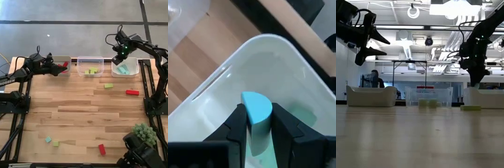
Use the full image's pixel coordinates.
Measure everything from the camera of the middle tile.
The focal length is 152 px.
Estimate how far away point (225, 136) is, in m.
0.063
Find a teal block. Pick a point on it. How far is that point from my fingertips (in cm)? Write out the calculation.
Where the fingertips would meet: pixel (257, 109), depth ≈ 10.9 cm
Teal block: pixel (256, 108), depth ≈ 9.4 cm
Ahead = object depth − fingertip depth = 9.4 − 10.9 = -1.5 cm
Right of the fingertips ≈ -0.2 cm
Down from the fingertips ≈ -0.3 cm
Distance = √(ahead² + right² + down²) = √((-1.5)² + (-0.2)² + (-0.3)²) = 1.5 cm
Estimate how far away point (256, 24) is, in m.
0.179
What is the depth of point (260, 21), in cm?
17.4
